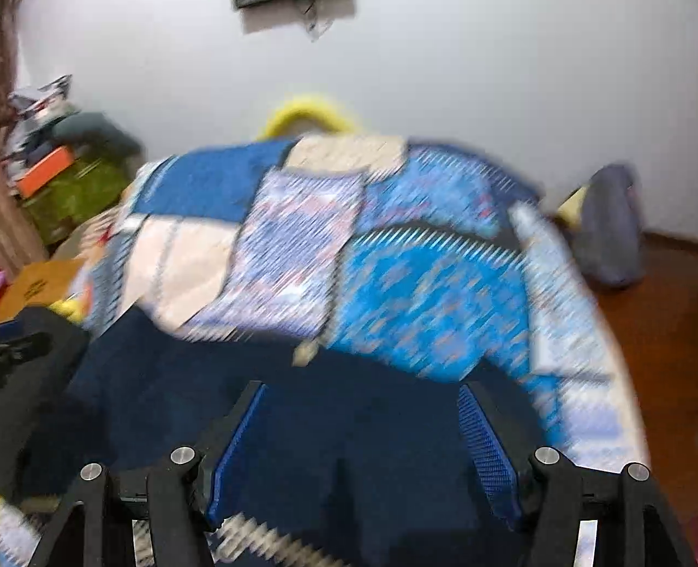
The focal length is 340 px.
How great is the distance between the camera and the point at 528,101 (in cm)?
95.6

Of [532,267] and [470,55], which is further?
[470,55]

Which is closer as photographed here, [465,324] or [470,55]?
[465,324]

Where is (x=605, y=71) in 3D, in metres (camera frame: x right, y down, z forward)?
(0.911, -0.795, 0.763)

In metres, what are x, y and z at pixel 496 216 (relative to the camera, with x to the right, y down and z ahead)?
(0.211, -0.099, 0.444)

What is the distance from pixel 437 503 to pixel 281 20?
1346mm

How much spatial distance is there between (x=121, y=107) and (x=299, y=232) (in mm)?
1474

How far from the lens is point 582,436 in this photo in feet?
0.83

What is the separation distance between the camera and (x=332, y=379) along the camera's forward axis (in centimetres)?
26.2

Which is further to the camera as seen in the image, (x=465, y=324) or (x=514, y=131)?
(x=514, y=131)

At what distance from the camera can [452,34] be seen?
0.86 meters

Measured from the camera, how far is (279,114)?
46.51 inches

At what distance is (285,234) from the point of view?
48.0 cm

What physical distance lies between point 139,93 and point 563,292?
5.582ft

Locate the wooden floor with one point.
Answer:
(661,326)

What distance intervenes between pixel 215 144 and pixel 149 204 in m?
0.98

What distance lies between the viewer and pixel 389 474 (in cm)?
19.4

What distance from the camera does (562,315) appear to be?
0.35 metres
